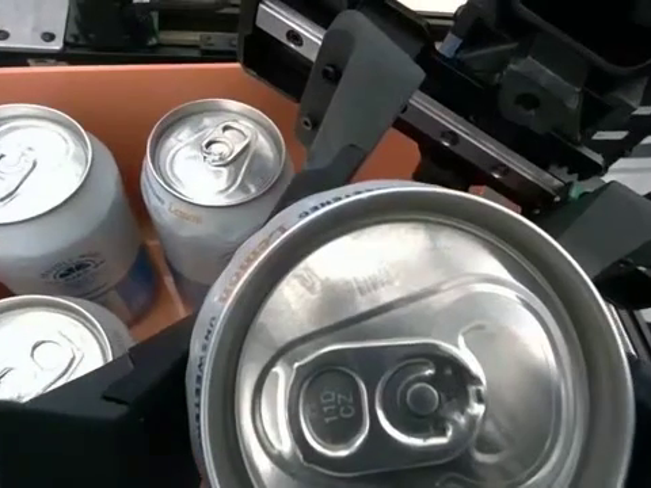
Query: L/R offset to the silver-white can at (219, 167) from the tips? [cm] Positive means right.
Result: -5.3
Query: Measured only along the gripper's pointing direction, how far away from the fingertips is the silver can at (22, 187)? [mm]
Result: 55
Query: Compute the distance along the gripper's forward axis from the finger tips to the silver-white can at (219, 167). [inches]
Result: 3.1
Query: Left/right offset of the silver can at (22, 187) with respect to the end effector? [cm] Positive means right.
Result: -11.8
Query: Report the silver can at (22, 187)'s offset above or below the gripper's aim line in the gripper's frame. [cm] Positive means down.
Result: -2.3
